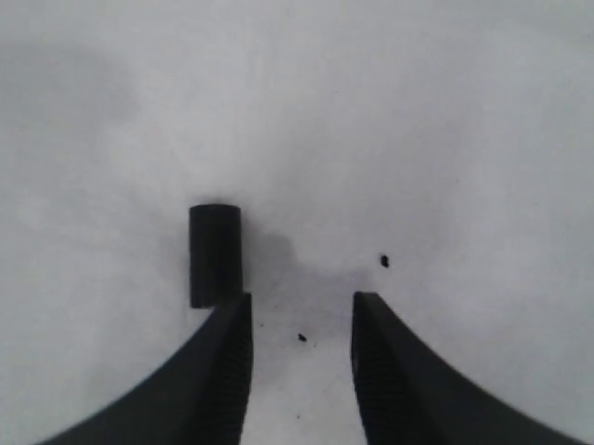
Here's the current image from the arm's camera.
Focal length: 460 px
line length the sleeve at pixel (214, 255) to the spot at (565, 80):
6.4 inches
depth reading for the sleeve at pixel (214, 255):
5.9 inches
camera proximity the spot at (127, 418) vs the spot at (221, 105):
the spot at (127, 418)
range to the spot at (265, 14):
7.1 inches
